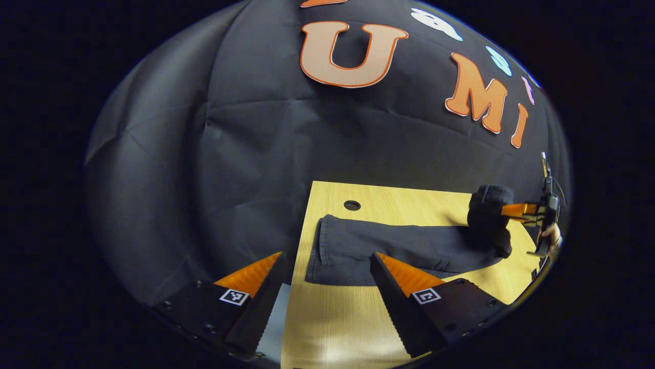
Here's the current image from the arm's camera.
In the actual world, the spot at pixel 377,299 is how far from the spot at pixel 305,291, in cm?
13.1 centimetres
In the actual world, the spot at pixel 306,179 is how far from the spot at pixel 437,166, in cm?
52.8 centimetres
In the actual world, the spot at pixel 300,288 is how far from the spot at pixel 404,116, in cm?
57.7 centimetres
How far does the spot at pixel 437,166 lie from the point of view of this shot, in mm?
547 millimetres
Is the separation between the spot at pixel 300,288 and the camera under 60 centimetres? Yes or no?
Yes
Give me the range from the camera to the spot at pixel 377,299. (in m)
0.217 metres
